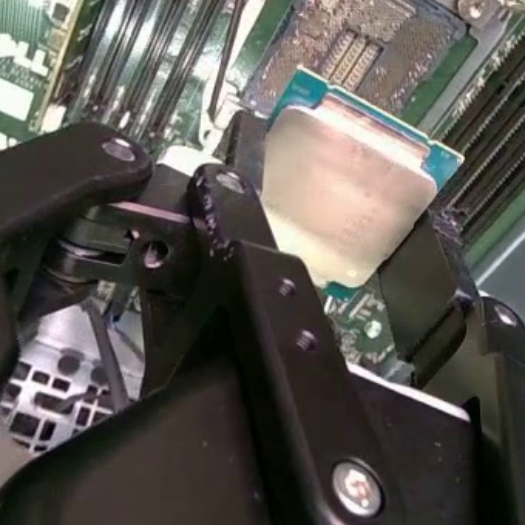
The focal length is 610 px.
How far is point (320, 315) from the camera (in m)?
0.084
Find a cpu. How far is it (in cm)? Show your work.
Pixel: (346, 189)
Opposite edges: (265, 144), (409, 230)
Span in pixels = sqrt((409 - 265)^2 + (230 - 144)^2) = 168 px
True span: about 4.2 cm
Depth = focal length * true span / span in pixels = 610 * 4.2 / 168 = 15.2 cm
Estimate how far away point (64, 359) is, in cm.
29.7
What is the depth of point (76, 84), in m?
0.200
